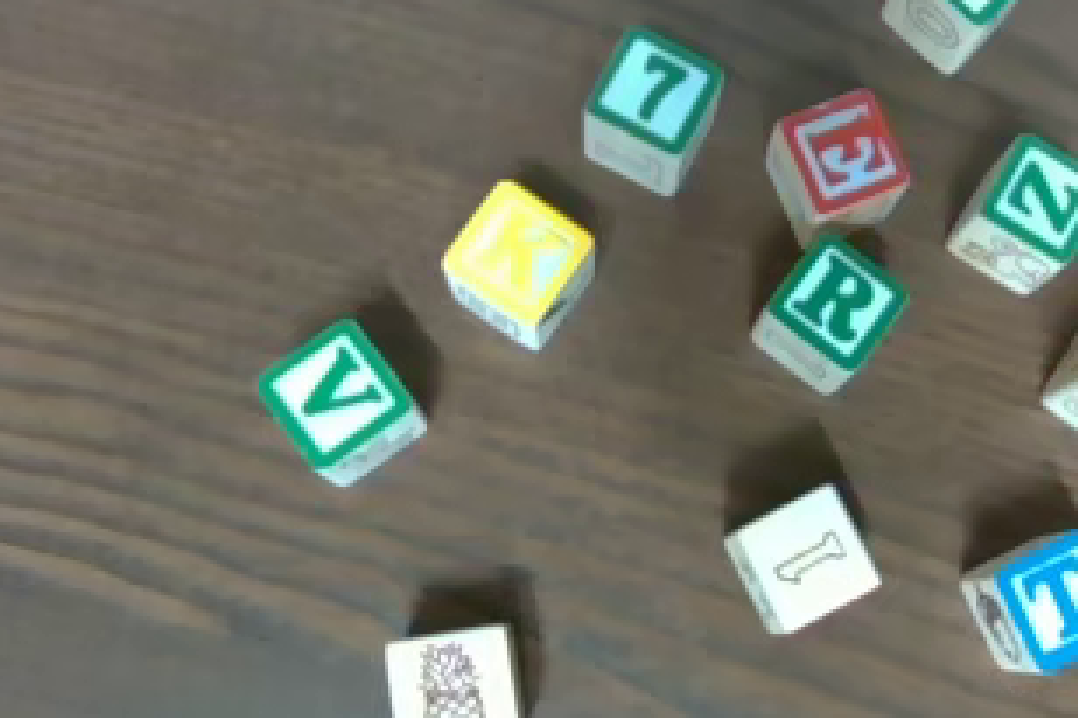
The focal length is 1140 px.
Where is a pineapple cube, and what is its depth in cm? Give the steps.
Location: (449, 691)
Edges: (391, 701), (519, 683)
Size in the image = sqrt((519 - 391)**2 + (701 - 683)**2) = 129 px
Physical size ~ 3.2 cm
Distance from the camera = focal length * physical size / size in the image = 1140 * 3.2 / 129 = 28.3 cm
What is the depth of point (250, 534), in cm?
31.4
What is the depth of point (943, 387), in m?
0.342
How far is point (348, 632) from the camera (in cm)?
31.4
